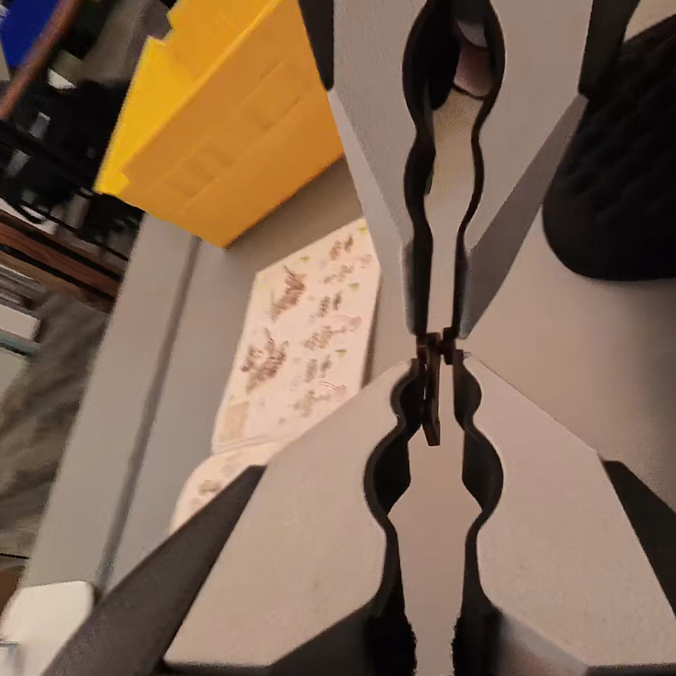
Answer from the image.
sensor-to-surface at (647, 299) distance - 19.9 centimeters
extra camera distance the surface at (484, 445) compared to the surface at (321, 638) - 3.1 centimeters
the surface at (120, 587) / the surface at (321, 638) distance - 3.0 centimeters
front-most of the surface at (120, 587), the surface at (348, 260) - The surface at (120, 587)
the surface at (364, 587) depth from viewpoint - 7.0 centimeters
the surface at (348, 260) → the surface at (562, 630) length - 32.5 centimeters
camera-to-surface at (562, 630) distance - 5.9 centimeters
